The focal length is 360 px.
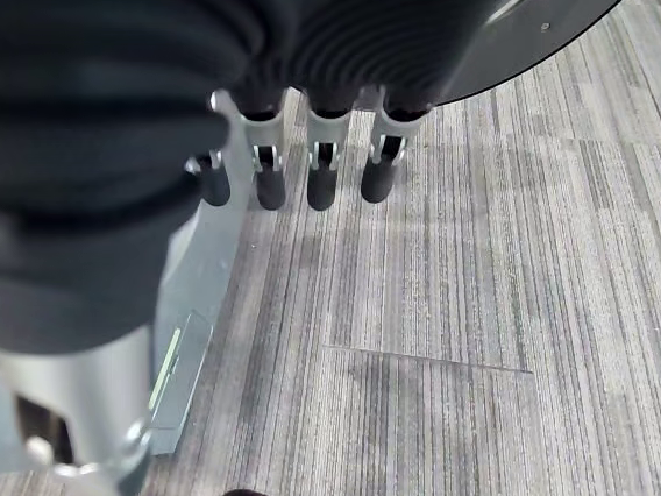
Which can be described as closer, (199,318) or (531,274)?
(199,318)

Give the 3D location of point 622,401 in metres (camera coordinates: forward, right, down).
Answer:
(0.498, 0.401, 0.211)

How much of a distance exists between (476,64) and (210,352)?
495mm

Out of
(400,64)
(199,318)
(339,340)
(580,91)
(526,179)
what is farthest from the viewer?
(580,91)

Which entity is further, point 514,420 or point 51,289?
point 514,420

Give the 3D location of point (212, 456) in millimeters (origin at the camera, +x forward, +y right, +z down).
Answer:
(470, -161, 286)

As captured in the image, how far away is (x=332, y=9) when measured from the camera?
67 mm

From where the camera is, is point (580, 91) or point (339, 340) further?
point (580, 91)

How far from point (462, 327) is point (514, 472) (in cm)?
19.7

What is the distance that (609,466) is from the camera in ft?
1.510

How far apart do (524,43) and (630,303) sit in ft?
1.431

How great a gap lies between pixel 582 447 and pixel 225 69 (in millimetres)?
613

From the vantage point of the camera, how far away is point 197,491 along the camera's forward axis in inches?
17.73

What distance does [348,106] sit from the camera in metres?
0.118

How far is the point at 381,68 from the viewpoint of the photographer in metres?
0.082

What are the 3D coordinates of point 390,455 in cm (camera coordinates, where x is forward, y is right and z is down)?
(47.1, 8.1, 28.0)

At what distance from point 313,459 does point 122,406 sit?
18.21 inches

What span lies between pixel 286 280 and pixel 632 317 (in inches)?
20.78

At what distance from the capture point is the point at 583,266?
23.52 inches

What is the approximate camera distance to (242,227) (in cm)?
64.0

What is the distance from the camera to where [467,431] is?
0.484 meters

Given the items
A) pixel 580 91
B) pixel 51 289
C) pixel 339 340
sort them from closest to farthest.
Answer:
1. pixel 51 289
2. pixel 339 340
3. pixel 580 91

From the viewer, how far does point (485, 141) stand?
2.401 ft
